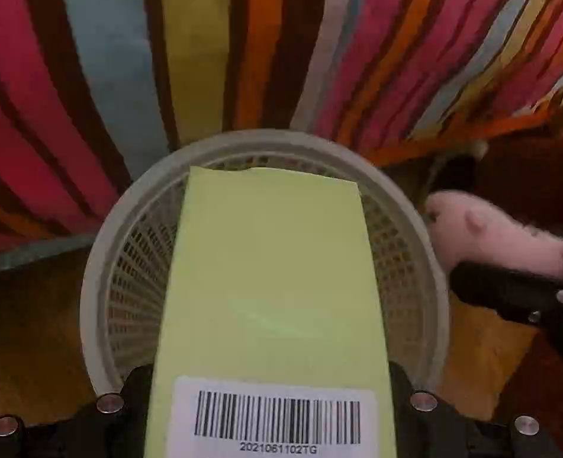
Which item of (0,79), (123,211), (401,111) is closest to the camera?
(0,79)

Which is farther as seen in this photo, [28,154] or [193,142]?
[193,142]

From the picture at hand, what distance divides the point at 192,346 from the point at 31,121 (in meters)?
0.14

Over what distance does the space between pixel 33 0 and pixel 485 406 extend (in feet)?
2.21

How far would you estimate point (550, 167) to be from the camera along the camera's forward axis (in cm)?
29.8

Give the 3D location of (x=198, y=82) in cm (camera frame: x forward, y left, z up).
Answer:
(16.7, 4.0, 7.3)

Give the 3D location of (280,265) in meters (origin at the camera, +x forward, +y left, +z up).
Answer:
(0.074, 0.000, -0.007)

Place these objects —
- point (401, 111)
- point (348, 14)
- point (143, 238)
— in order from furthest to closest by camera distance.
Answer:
point (401, 111)
point (143, 238)
point (348, 14)

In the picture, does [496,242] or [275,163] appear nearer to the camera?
[496,242]

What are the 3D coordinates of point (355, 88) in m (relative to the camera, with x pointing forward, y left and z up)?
(0.232, -0.051, 0.096)

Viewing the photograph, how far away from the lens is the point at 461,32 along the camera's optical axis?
0.677 feet

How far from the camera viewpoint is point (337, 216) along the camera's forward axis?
0.277 ft

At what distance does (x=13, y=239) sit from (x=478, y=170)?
49.3 centimetres

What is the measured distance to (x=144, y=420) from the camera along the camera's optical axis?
0.06 metres

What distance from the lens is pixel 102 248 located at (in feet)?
0.62

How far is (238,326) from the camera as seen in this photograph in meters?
0.07

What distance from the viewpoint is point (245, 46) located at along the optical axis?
15.9 cm

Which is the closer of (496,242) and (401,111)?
(496,242)

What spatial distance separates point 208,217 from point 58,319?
0.39m

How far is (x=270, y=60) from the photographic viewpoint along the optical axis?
0.572ft

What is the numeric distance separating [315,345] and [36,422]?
434 mm

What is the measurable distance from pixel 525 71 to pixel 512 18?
0.388ft

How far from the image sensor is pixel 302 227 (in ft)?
0.27
